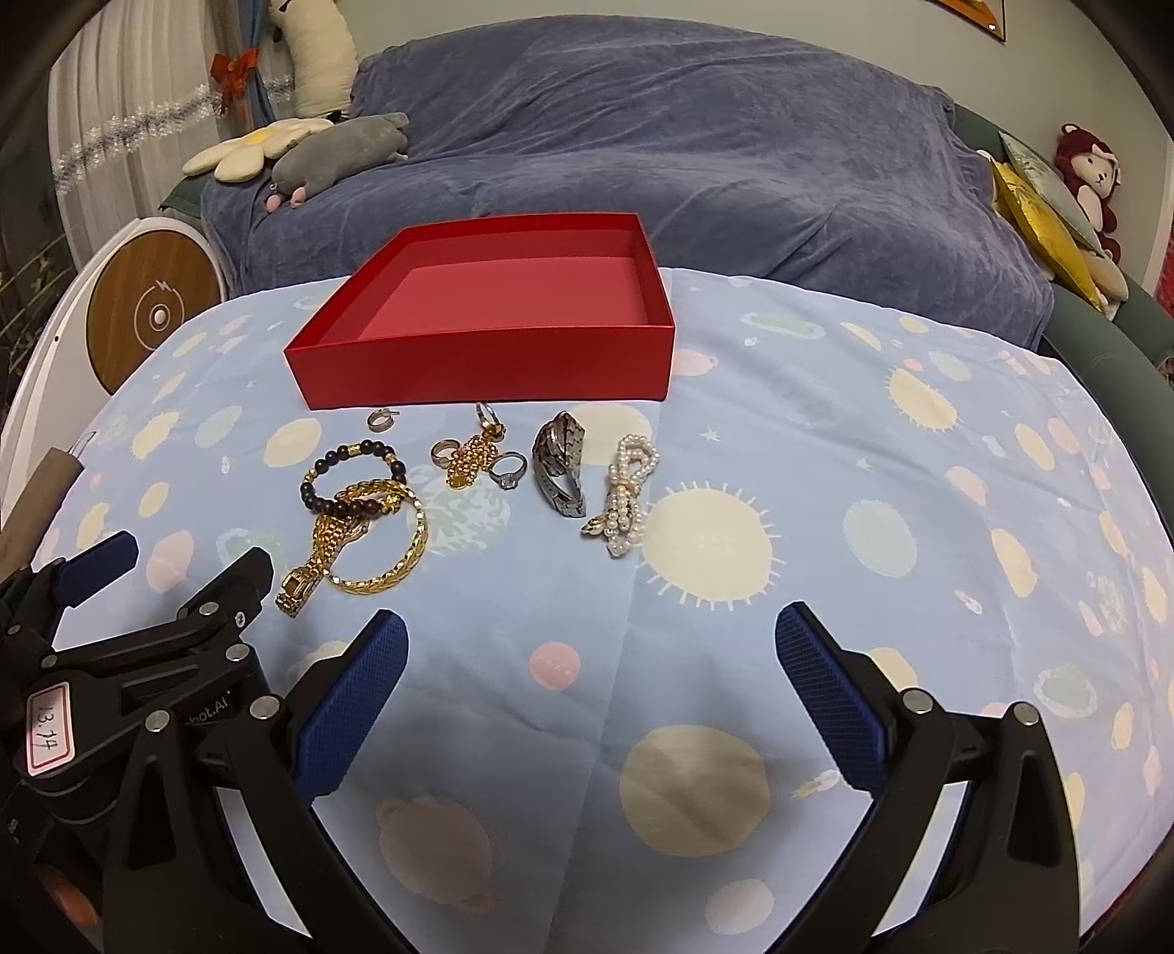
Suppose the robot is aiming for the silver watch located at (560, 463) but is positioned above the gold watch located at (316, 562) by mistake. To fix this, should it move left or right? Right
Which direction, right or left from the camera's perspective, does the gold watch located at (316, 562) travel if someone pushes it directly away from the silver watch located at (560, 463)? Left
